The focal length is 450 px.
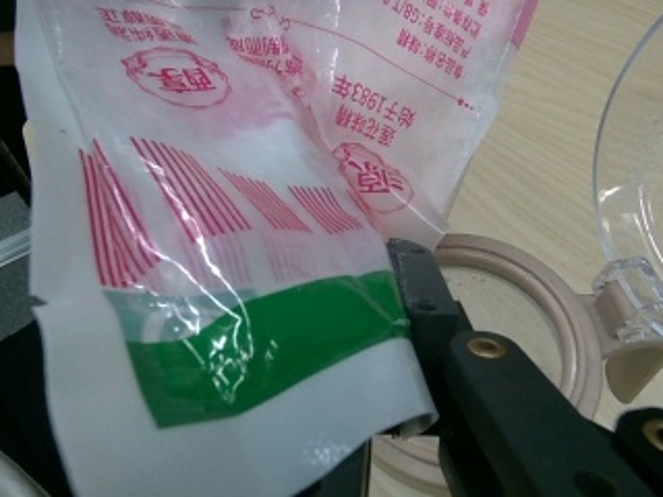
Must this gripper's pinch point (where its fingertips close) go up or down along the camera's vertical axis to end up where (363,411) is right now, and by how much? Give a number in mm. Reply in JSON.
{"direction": "down", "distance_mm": 18}

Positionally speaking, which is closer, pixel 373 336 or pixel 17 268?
pixel 373 336

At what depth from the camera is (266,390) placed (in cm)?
6.6

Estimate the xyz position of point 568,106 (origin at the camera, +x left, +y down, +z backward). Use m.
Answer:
(-0.171, -0.102, -0.317)

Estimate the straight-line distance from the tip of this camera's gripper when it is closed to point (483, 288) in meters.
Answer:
0.056

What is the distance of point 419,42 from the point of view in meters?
0.133

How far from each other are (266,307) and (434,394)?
0.032 meters

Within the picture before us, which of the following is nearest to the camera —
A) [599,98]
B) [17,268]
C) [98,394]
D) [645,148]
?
[98,394]

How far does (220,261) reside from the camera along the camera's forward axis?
7.4 cm

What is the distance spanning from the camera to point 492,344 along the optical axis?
0.072 m

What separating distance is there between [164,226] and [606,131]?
11.4cm

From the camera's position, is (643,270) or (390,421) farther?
(643,270)

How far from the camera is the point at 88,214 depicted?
75mm

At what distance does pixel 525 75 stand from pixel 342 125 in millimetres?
282

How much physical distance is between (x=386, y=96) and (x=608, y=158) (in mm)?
65

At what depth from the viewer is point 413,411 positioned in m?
0.069

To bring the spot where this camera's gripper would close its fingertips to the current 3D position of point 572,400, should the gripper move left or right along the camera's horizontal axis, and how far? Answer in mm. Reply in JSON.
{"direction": "right", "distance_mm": 52}

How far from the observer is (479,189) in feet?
0.935

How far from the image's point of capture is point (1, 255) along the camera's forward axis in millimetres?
1366

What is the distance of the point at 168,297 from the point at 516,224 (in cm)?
23.6

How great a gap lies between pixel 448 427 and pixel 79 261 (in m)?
0.064

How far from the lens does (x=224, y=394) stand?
0.064 meters

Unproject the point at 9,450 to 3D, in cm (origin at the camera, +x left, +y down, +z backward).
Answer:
(24.3, 15.3, -34.6)

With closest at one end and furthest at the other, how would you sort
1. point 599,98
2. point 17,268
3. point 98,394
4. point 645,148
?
point 98,394
point 645,148
point 599,98
point 17,268

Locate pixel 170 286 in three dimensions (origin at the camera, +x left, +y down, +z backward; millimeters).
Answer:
(25, 6, -71)

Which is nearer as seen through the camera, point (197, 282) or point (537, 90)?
point (197, 282)

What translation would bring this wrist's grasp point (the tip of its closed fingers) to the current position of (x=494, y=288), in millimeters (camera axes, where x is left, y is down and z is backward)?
(-42, 7, -38)
